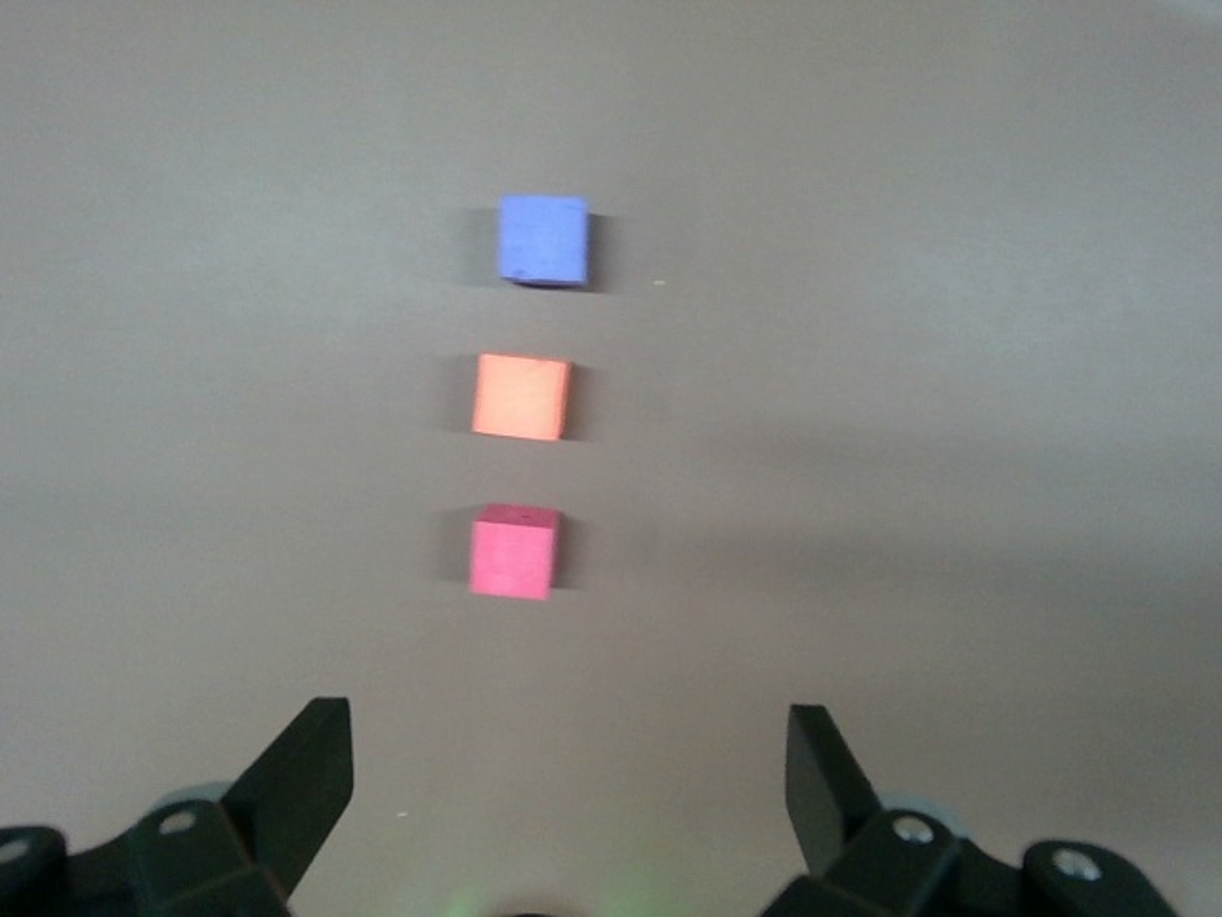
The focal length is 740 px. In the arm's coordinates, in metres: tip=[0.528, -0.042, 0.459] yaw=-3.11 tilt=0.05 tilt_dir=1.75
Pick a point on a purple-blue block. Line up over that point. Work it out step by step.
Purple-blue block: at (545, 230)
Spot straight below the gripper: (601, 467)
Offset right in the picture ≈ -0.034 m
Offset up in the picture ≈ 0.181 m
Picture right, in the arm's axes = (cos(yaw), sin(yaw)) = (cos(-3.11), sin(-3.11)) = (-1.000, -0.032)
Picture up, in the arm's axes = (-sin(yaw), cos(yaw)) = (0.032, -1.000)
Move = offset right × picture right + offset up × picture up = -0.034 × (-1.000, -0.032) + 0.181 × (0.032, -1.000) = (0.040, -0.180) m
Goal = tip + move = (0.528, -0.042) + (0.040, -0.180) = (0.568, -0.222) m
Distance to move = √(0.040² + (-0.180)²) = 0.184 m
Lined up to begin with (within 0.02 m)? 0.184 ≥ 0.02, so no
